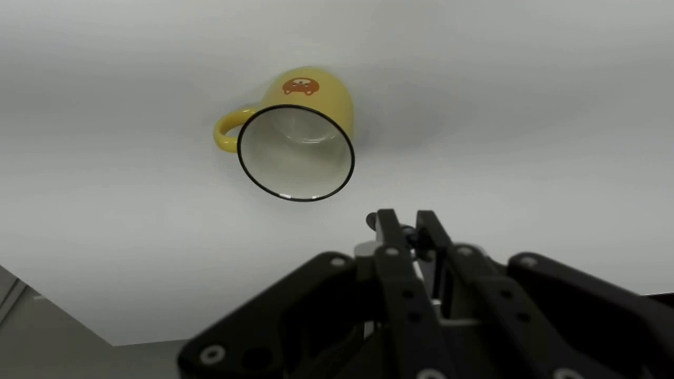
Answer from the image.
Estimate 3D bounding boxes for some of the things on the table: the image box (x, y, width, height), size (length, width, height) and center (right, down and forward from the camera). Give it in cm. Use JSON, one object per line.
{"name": "yellow enamel mug", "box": [213, 67, 142, 135], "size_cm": [12.4, 9.0, 8.7], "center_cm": [-4.5, -5.5, 34.4]}

